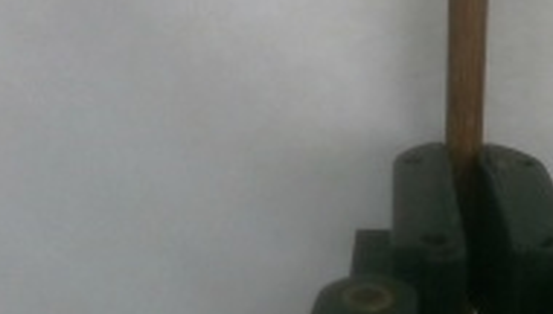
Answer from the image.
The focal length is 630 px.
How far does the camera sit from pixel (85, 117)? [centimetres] around 12.5 centimetres
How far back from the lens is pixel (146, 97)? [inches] around 4.8 inches
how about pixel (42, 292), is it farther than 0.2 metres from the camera no
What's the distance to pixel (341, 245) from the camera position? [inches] around 4.8 inches
